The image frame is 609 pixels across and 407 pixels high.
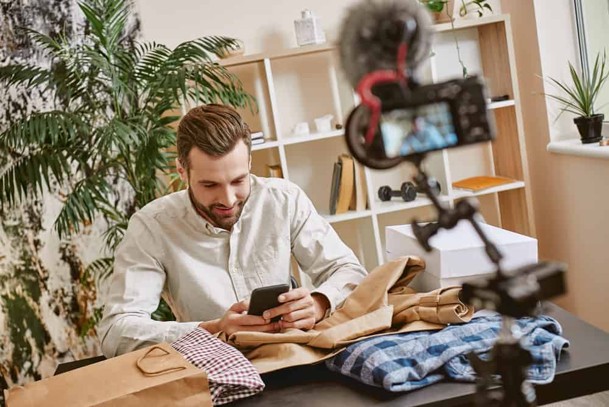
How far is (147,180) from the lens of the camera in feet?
9.78

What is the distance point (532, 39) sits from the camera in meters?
3.35

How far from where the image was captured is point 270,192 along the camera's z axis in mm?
2123

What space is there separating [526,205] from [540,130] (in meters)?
0.40

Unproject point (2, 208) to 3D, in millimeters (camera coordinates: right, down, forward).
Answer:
(-1559, 27, 3373)

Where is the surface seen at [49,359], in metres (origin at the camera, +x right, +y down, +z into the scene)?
(-1.38, 0.84, 3.54)

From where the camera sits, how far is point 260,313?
158cm

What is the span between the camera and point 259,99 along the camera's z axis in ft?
11.5

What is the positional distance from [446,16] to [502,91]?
1.64 ft

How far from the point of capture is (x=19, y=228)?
3.42m

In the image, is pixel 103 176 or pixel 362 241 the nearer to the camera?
pixel 103 176

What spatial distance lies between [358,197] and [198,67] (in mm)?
1049

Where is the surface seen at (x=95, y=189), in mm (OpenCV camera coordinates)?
(-925, -61, 2896)

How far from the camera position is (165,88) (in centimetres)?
281

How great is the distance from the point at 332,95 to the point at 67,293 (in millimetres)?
1782

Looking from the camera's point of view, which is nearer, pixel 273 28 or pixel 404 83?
pixel 404 83

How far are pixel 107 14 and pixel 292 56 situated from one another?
98 cm

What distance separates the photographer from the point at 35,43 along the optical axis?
130 inches

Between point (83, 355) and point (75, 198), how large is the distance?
1.12 metres

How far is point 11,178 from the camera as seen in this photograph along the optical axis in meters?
2.91

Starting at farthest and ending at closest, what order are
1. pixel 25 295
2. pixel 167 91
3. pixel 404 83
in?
pixel 25 295, pixel 167 91, pixel 404 83

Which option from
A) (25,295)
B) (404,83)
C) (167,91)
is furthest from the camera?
(25,295)
